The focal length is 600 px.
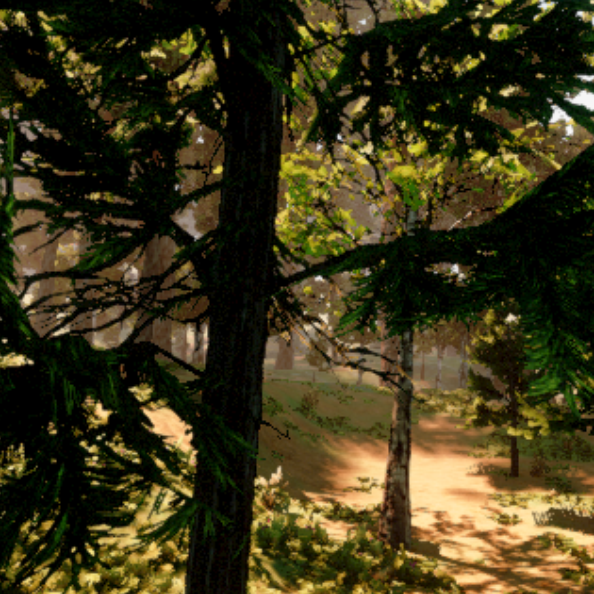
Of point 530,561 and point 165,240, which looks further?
point 165,240

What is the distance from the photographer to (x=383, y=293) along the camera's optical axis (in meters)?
2.42

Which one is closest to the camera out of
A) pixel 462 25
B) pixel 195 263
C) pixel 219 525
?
pixel 219 525

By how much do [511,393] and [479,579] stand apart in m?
10.3

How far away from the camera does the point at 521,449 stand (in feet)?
77.7

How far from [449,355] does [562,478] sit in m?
49.7

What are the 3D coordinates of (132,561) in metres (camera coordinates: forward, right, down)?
(7.60, -1.92, 3.18)

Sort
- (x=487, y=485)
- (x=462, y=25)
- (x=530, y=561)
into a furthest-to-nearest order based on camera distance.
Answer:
1. (x=487, y=485)
2. (x=530, y=561)
3. (x=462, y=25)

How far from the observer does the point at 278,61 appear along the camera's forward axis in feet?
13.9

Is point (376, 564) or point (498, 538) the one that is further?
point (498, 538)

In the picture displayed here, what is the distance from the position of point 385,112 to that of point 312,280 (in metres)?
59.8

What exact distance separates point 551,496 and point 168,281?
23.0 meters

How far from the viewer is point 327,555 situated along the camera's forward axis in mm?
9239

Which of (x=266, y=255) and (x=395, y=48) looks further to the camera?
(x=395, y=48)

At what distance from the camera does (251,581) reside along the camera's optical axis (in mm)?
7940

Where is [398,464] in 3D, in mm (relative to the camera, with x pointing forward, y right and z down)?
(12265, 2154, 3431)

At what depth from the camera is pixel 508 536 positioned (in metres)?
13.2

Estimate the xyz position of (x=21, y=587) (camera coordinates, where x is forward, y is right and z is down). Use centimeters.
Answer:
(693, -292, 313)

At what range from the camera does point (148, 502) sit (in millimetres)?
8716

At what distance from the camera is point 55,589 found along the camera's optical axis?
699 cm

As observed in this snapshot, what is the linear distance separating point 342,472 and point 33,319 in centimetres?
4887

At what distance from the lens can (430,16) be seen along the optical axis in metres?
4.41

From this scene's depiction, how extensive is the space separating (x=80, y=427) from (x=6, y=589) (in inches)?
205
